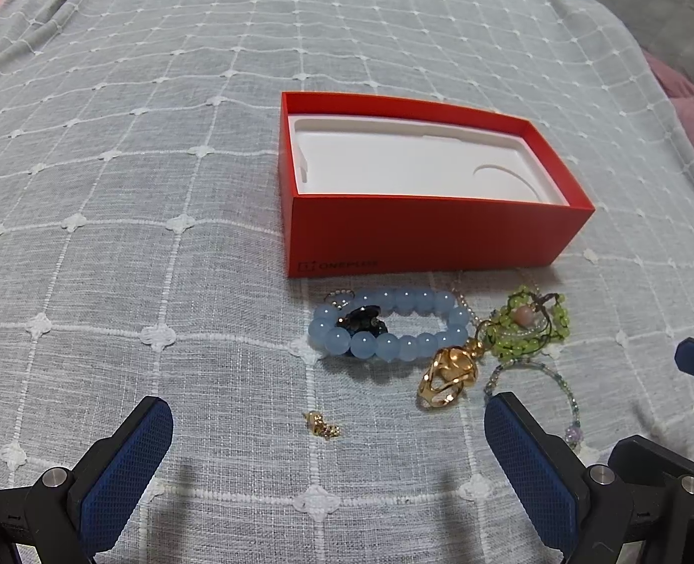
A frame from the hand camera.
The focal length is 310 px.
The open red box located at x=431, y=241 has a depth from the camera of seven inches.
The small gold charm located at x=322, y=424 has a depth from the camera of six inches.
The grey checked bedspread located at x=131, y=199 has a depth from the camera of eight inches.
